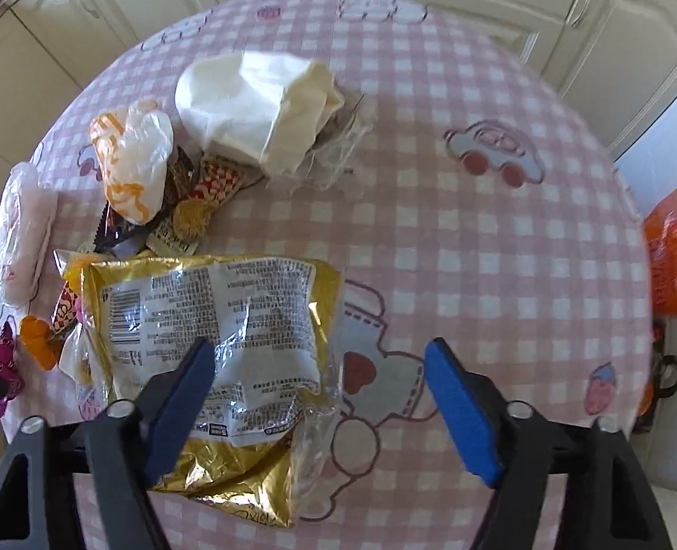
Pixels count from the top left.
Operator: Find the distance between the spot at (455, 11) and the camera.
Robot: 52.4 cm
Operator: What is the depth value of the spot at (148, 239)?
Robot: 18.3 cm
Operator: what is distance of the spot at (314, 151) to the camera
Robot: 17.5 cm
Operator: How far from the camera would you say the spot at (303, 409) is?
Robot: 12.1 cm
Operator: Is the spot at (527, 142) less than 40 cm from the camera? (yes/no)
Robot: yes
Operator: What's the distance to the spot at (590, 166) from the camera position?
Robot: 18.2 cm
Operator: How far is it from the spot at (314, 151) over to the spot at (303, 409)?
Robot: 13.0 cm
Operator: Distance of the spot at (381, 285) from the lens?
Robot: 17.8 cm
